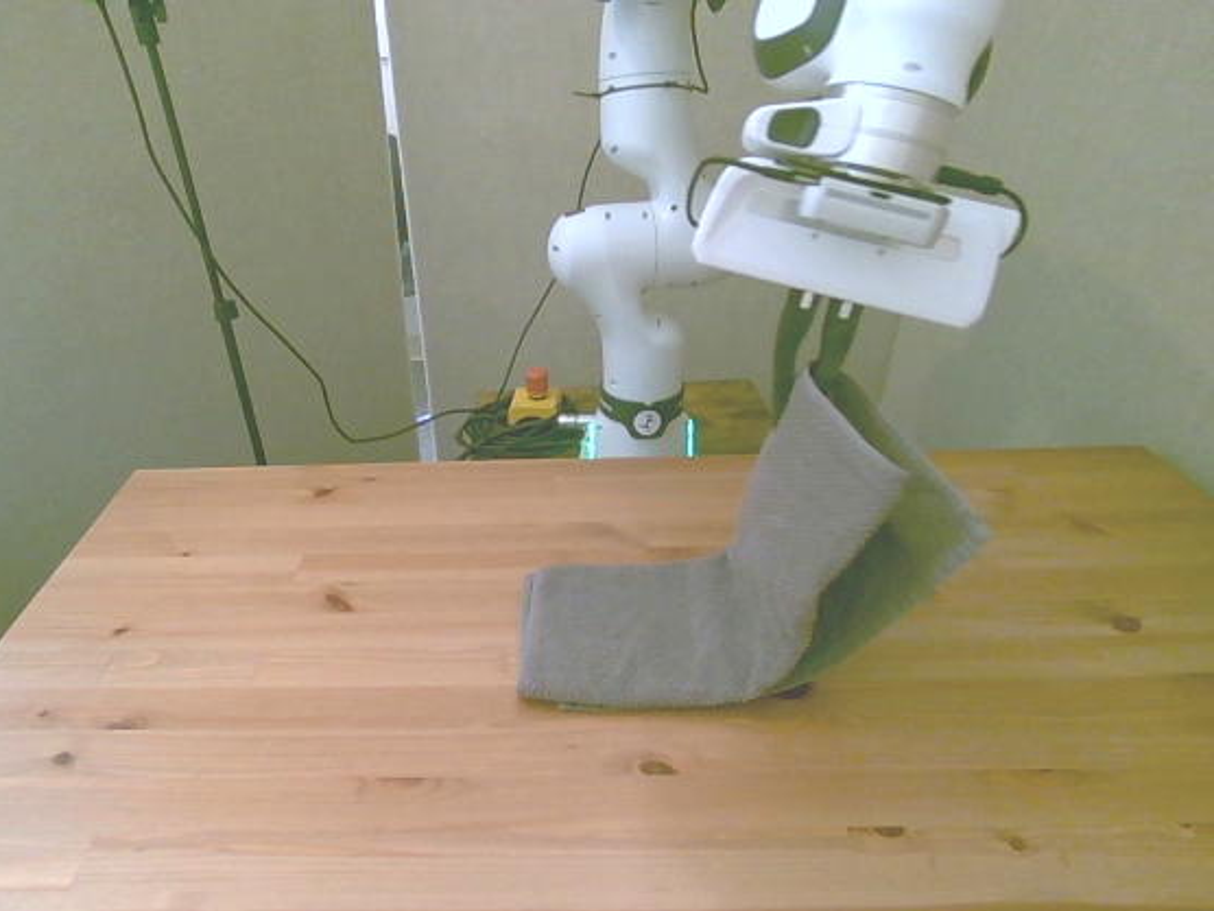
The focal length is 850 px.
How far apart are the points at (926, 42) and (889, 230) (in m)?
0.109
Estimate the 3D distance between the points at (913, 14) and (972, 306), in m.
0.183
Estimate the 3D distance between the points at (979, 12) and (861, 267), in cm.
15.3
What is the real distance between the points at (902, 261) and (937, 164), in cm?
6.0
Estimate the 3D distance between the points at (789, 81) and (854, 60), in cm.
8.1
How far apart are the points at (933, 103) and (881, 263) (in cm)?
9.7
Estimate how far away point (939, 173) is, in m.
0.552
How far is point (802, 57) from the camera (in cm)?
57.6
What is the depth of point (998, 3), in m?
0.507
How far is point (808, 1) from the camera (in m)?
0.557
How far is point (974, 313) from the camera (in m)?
0.571
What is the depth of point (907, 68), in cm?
51.4
